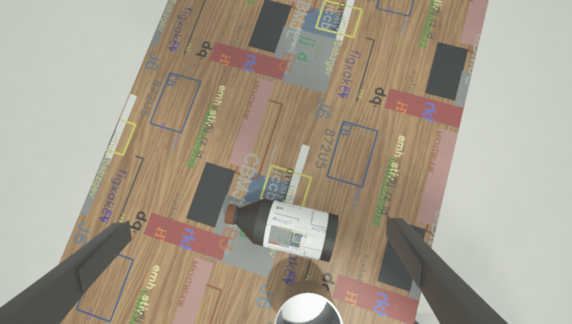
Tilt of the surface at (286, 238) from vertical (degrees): 65°
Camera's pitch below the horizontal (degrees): 79°
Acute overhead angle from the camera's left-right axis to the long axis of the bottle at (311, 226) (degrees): 13°
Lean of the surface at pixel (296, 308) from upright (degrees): 90°
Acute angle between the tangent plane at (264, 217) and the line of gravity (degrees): 77°
